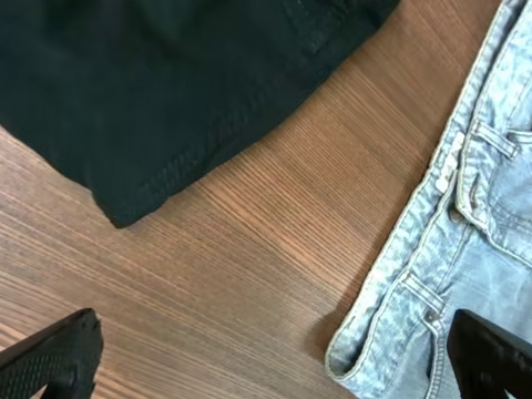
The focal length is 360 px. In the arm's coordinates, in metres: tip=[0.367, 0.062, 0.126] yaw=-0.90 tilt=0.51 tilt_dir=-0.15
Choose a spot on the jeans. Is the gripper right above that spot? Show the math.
Jeans: at (507, 248)
Spot straight below the gripper: (191, 230)
Offset right in the picture ≈ 0.268 m
Offset up in the picture ≈ -0.033 m
Picture right, in the arm's axes = (cos(yaw), sin(yaw)) = (cos(-0.90), sin(-0.90)) = (0.622, -0.783)
Picture up, in the arm's axes = (-sin(yaw), cos(yaw)) = (0.783, 0.622)
Move = offset right × picture right + offset up × picture up = 0.268 × (0.622, -0.783) + (-0.033) × (0.783, 0.622) = (0.141, -0.230) m
Goal = tip + move = (0.367, 0.062) + (0.141, -0.230) = (0.508, -0.168) m
Length of the move = √(0.141² + (-0.230)²) = 0.270 m
Lined up (within 0.02 m)? 0.270 ≥ 0.02, so no
